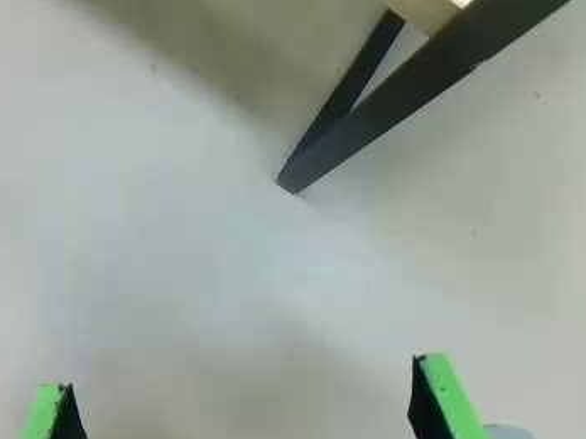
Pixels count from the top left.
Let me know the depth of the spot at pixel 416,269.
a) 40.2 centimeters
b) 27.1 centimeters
b
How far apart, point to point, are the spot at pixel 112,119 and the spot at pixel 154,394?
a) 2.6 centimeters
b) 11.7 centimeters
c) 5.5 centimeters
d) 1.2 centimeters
b
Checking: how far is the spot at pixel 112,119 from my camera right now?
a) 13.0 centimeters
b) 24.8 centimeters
b
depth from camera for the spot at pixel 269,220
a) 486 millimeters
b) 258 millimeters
b
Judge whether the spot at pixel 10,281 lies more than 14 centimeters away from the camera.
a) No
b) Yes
b
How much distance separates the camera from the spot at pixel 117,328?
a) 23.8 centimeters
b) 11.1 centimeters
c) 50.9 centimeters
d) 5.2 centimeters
a
